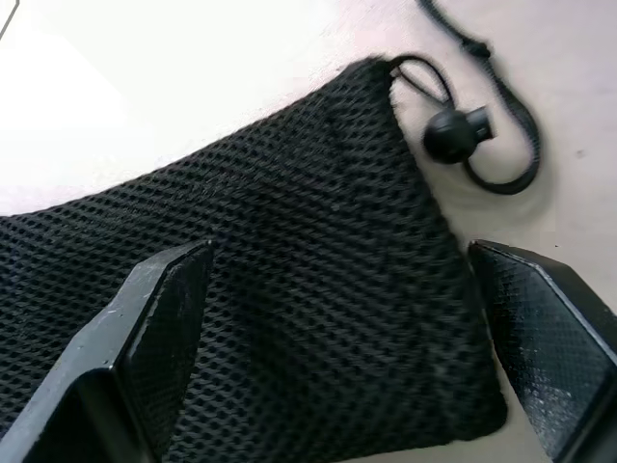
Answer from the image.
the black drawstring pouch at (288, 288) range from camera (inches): 4
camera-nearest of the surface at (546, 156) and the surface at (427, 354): surface at (427, 354)
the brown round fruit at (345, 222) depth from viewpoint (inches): not in view
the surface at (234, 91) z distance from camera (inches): 5
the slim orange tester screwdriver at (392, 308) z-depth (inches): no slim orange tester screwdriver in this image
